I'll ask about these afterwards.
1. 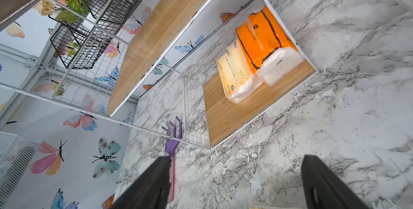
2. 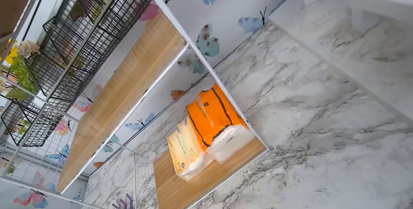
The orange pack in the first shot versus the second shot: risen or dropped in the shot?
risen
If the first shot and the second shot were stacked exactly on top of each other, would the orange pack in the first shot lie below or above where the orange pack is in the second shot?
above
